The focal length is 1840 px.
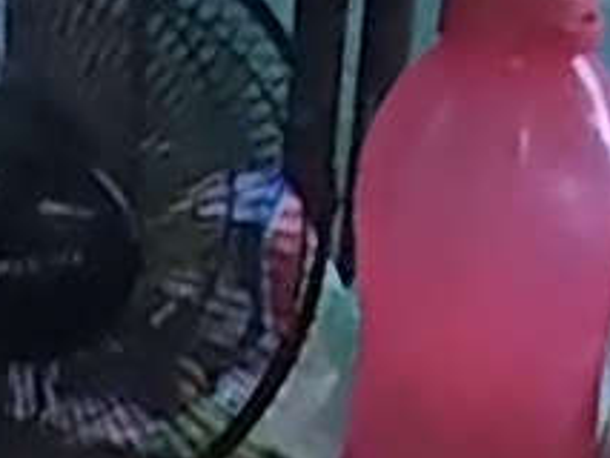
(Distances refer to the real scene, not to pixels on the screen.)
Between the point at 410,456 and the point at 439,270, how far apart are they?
125 mm

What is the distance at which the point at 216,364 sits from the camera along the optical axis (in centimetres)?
104.9

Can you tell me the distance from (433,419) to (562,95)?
23.0 centimetres

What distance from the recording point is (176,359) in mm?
1038

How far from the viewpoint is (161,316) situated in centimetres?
104.3

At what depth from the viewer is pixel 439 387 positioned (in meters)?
0.92

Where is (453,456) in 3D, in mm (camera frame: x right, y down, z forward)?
(74, 114, 938)

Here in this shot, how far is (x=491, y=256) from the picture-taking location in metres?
0.84

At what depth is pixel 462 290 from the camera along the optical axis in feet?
2.85

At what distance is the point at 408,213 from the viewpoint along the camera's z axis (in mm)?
861

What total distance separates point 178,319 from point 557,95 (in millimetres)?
348

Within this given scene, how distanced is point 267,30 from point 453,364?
9.36 inches

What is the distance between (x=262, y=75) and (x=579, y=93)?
0.413 ft

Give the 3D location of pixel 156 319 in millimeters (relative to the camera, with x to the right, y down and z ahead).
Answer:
(-84, 51, 1045)

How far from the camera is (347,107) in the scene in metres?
1.16

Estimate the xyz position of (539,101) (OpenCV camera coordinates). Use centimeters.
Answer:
(9.4, -5.1, 76.5)

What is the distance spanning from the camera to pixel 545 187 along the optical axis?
80.2 cm
